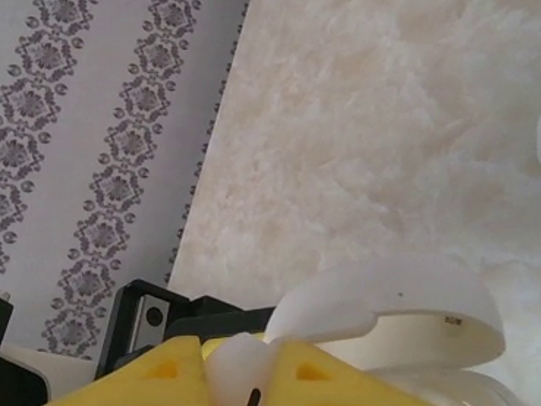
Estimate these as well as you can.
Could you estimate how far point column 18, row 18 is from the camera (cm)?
about 62.1 cm
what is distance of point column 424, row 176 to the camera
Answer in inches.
about 17.5 in
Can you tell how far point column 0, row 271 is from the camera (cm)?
about 63.2 cm
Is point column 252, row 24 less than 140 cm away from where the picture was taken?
yes
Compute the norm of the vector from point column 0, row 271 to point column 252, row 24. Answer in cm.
about 41.8 cm
